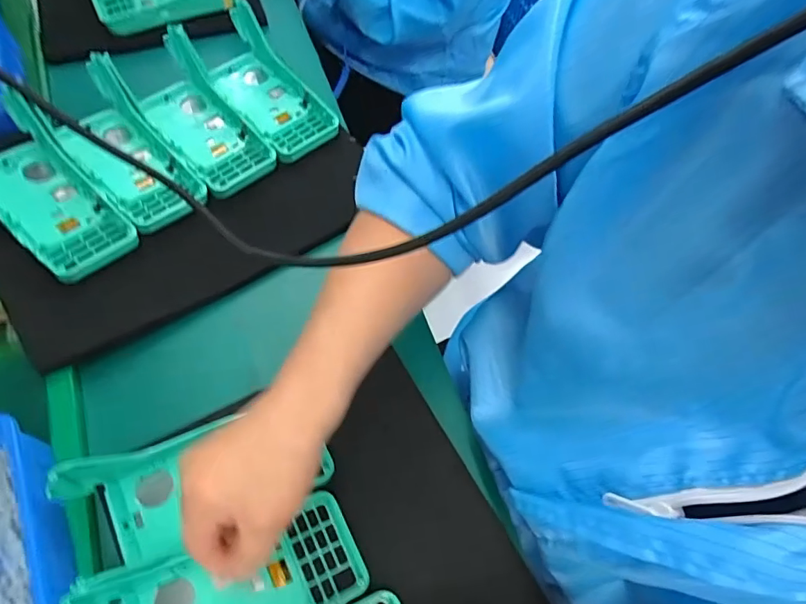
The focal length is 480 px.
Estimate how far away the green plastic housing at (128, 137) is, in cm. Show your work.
Endpoints: (83, 117), (180, 218)
True span: about 12.9 cm
Span in pixels = sqrt((180 - 83)^2 + (218 - 117)^2) = 140 px
Depth = focal length * true span / span in pixels = 480 * 12.9 / 140 = 44.2 cm
